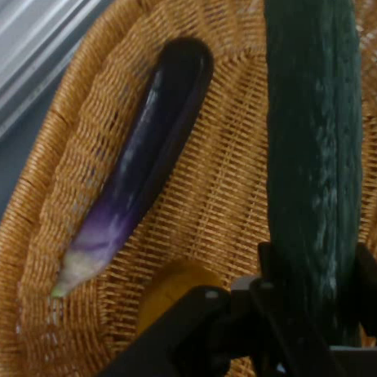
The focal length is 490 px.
Taking its longest dimension, the eggplant at (x=137, y=181) measures about 191 mm.
In reality, the eggplant at (x=137, y=181) is 36 mm wide.
